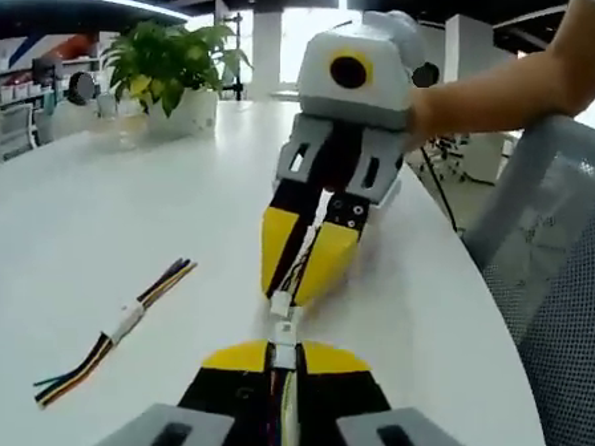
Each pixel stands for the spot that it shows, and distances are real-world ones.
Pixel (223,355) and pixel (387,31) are 208 millimeters apart.
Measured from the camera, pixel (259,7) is 4417 millimeters away.
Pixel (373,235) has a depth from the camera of 268 millimeters.
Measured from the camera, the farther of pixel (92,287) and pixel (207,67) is pixel (207,67).
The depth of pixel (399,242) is 257 millimeters.
